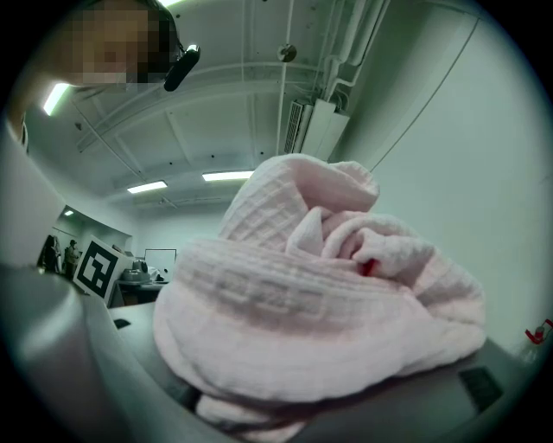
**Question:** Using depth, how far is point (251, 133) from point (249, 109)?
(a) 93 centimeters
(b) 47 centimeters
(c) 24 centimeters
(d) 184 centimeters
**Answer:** b

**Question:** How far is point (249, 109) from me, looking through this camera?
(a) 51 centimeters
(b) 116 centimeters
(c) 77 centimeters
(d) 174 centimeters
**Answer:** d

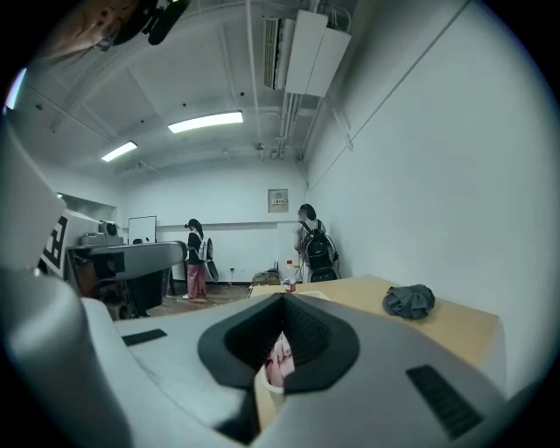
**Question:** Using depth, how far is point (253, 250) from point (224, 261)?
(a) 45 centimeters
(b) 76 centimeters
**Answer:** b

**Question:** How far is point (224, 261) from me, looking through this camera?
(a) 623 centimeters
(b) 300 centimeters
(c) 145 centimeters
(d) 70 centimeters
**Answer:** b

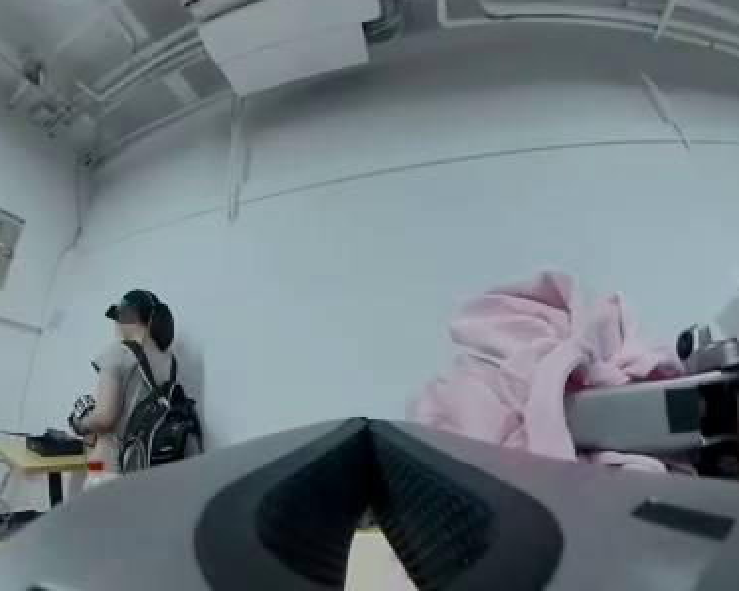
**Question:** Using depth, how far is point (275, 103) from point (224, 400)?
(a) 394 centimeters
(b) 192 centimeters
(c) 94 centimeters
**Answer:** b

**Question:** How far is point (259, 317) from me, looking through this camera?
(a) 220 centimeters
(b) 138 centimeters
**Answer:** b

